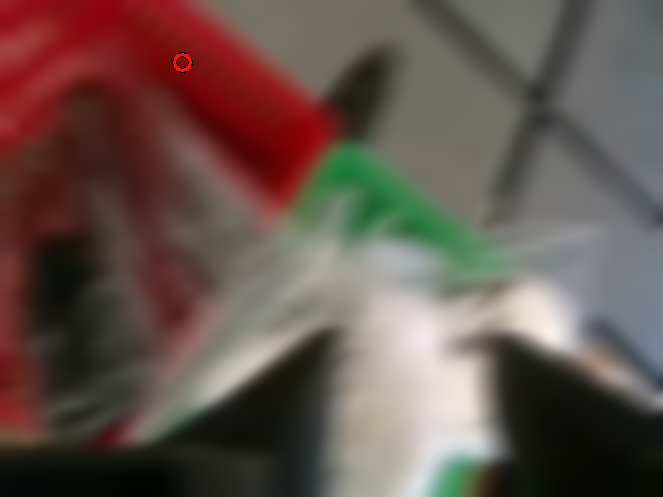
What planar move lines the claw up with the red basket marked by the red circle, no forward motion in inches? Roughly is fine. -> Left: 3in, up: 2in.
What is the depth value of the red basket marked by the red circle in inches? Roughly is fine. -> 8in.
